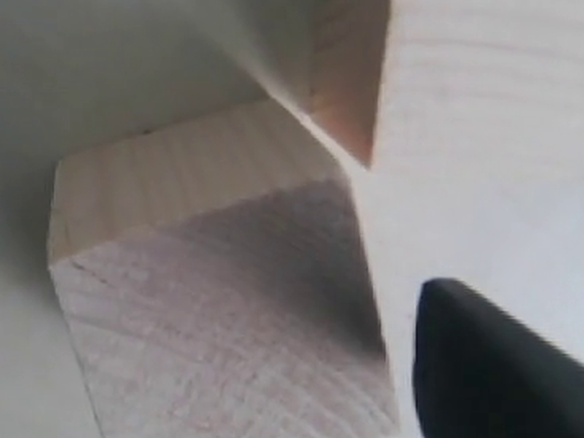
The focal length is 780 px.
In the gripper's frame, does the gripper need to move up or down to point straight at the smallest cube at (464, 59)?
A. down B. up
B

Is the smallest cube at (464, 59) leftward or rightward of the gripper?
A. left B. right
B

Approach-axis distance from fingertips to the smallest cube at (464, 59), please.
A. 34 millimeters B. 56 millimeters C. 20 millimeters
C

